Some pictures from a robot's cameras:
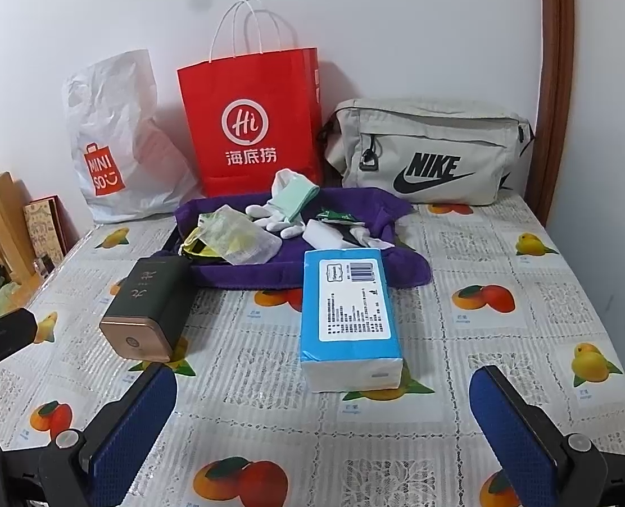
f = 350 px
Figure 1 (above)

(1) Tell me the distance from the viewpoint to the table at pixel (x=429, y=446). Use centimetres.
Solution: 25.5
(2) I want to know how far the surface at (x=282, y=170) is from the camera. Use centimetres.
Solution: 57.5
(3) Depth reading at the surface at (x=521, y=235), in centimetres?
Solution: 49.6
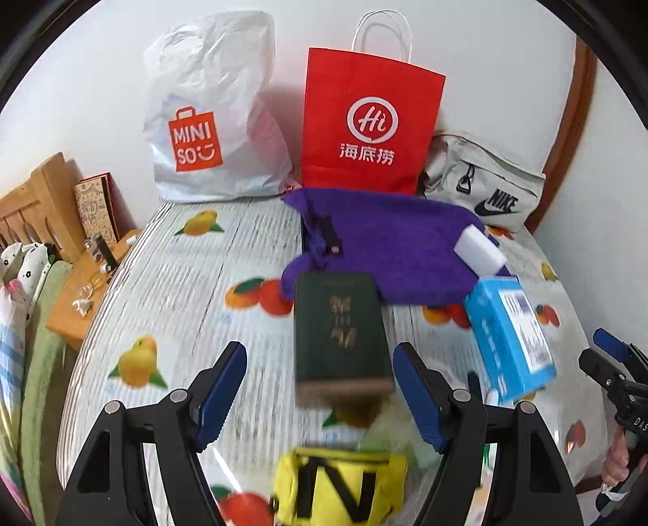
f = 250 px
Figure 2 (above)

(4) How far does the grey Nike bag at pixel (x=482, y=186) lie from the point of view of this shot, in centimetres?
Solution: 40.1
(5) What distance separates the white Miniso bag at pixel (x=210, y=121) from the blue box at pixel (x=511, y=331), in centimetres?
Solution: 46.3
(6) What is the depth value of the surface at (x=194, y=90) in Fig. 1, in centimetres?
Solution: 53.8
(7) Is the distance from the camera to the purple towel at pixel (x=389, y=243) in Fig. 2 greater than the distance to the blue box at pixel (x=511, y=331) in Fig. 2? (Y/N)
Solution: Y.
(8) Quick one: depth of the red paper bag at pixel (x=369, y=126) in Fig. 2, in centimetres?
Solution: 35.1
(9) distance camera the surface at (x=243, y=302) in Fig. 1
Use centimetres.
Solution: 42.7
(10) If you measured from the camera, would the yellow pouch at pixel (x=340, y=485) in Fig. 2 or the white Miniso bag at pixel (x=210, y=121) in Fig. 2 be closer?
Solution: yellow pouch
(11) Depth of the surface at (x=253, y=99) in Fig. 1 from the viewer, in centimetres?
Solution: 53.8
